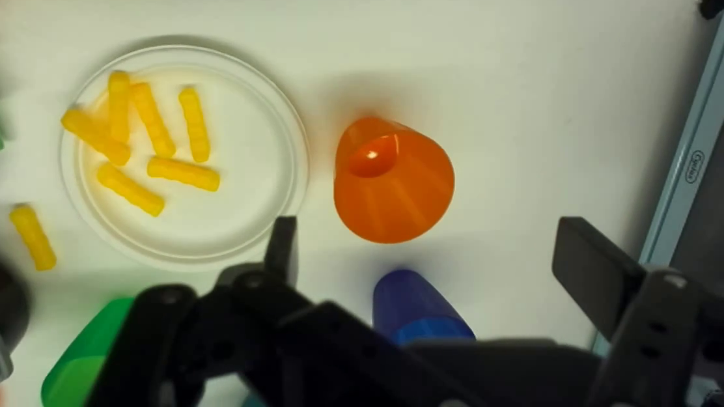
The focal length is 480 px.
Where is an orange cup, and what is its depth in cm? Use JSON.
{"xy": [407, 199], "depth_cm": 31.5}
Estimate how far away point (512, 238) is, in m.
0.431
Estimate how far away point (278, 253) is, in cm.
13.1
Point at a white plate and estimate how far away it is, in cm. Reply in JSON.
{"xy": [250, 185], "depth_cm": 37.6}
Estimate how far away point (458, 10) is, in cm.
34.3
